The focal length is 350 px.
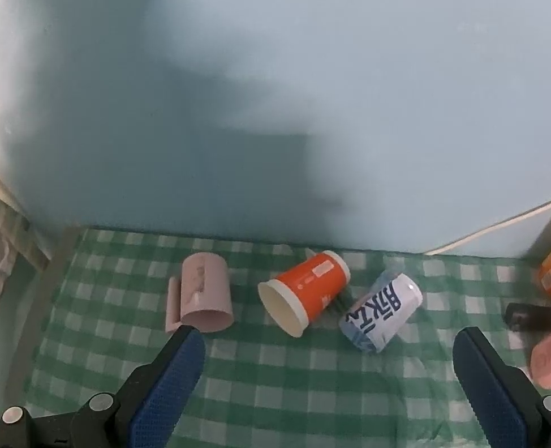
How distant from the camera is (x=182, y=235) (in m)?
0.597

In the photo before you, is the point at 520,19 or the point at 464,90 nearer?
the point at 520,19

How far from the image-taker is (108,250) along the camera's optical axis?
593mm

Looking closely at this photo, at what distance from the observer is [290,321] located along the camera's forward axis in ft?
1.479

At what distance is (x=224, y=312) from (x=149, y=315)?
0.143m

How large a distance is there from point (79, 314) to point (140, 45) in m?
0.431

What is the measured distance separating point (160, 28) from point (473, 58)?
1.042 feet

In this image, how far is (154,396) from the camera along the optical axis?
8.0cm

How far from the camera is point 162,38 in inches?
12.71

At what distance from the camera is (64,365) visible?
461mm

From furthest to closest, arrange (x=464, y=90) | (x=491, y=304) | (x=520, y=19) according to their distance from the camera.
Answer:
(x=491, y=304) > (x=464, y=90) > (x=520, y=19)

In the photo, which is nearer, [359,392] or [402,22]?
[402,22]

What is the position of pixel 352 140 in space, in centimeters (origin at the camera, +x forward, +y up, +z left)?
(39.0, 9.7, -8.7)

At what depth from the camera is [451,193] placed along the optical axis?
0.419 metres

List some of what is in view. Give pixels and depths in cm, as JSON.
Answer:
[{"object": "worktop", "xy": [287, 409], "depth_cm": 40.5}]

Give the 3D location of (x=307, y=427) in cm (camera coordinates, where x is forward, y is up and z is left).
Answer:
(38.7, -25.6, -3.2)

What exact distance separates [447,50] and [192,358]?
0.329m

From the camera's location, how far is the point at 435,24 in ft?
0.849
